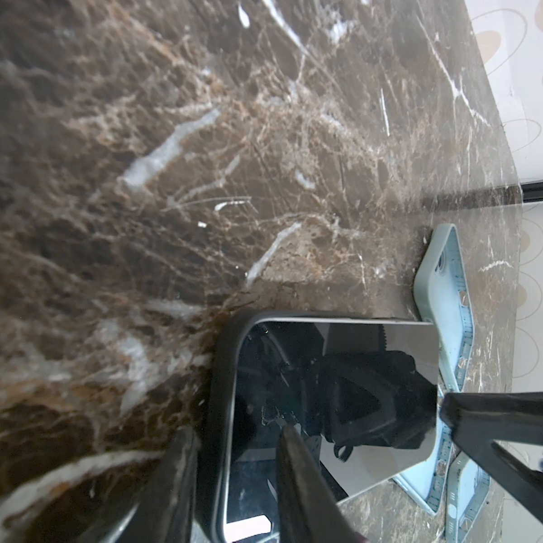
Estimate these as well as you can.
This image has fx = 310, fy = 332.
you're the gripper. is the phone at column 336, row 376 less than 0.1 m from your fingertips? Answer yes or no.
yes
